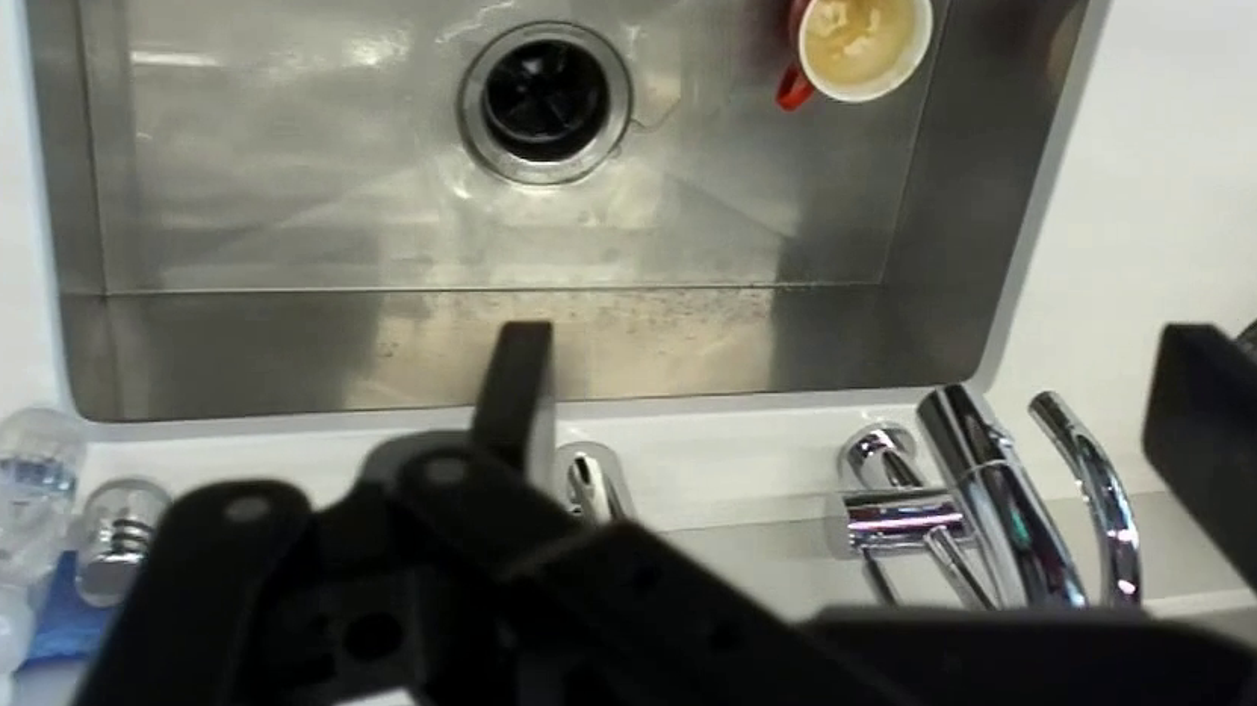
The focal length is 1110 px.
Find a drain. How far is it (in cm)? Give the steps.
Pixel: (548, 86)
Endpoints: (460, 102), (628, 102)
Size in pixels = 628 − 460 = 168 px
True size ≈ 11.4 cm
Depth = focal length × true size ÷ size in pixels = 1110 × 11.4 ÷ 168 = 75.3 cm
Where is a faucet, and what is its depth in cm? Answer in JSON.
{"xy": [884, 528], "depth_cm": 64.6}
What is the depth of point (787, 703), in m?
0.075
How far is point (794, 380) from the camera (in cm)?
75.4
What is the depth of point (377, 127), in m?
0.725
